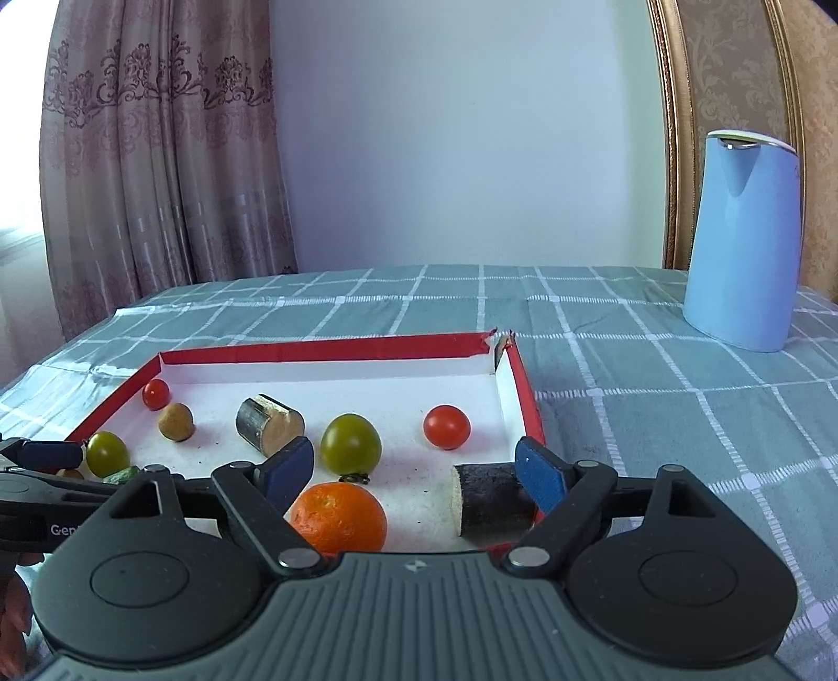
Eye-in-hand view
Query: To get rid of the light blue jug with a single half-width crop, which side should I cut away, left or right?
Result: right
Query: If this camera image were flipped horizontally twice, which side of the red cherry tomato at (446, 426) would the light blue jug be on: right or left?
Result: right
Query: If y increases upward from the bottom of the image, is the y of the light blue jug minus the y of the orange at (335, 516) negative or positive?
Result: positive
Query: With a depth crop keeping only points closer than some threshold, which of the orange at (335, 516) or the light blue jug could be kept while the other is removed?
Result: the orange
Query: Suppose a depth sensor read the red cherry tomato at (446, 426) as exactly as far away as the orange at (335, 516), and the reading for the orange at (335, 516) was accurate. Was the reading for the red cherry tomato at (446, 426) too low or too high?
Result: too low
